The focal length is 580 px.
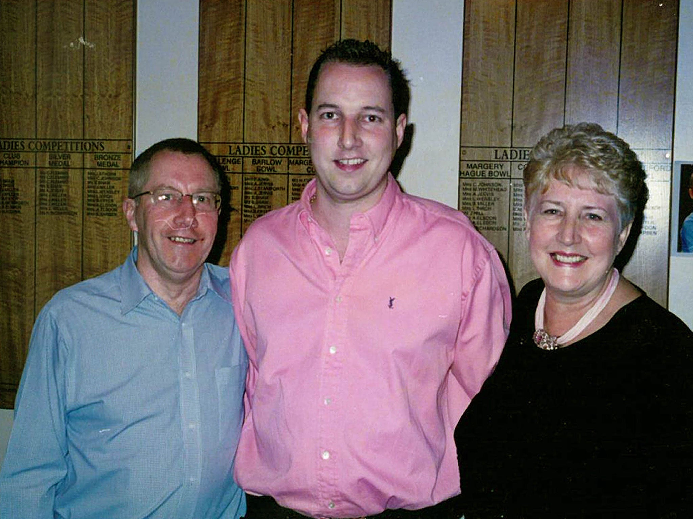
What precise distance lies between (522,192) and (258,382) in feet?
4.79

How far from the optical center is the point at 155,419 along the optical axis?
1690mm

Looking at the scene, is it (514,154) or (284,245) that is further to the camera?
(514,154)

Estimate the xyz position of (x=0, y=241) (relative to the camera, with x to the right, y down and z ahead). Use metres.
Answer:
(-1.74, -0.09, 2.92)

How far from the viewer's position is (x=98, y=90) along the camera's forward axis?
281cm

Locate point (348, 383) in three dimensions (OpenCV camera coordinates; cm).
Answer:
(0, 34, 160)

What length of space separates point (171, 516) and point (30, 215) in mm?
1896

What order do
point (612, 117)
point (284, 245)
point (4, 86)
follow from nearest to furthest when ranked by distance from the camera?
point (284, 245), point (612, 117), point (4, 86)

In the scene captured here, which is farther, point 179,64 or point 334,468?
point 179,64

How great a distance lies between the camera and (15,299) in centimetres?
289

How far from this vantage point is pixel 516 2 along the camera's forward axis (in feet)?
8.09

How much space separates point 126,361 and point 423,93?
5.47 feet

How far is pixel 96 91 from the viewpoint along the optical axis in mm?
2812

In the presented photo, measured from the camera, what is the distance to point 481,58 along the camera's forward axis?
2496 mm

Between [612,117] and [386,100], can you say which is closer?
[386,100]

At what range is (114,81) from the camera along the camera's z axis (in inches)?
110

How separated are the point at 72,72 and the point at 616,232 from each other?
8.50 ft

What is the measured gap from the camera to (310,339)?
1.65 metres

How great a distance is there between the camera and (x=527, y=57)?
2.46m

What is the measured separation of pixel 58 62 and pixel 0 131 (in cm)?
47

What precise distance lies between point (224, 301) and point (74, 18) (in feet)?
6.02

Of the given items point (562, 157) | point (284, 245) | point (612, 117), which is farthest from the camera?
point (612, 117)

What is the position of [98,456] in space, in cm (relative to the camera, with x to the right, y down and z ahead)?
(-72, 57, 167)
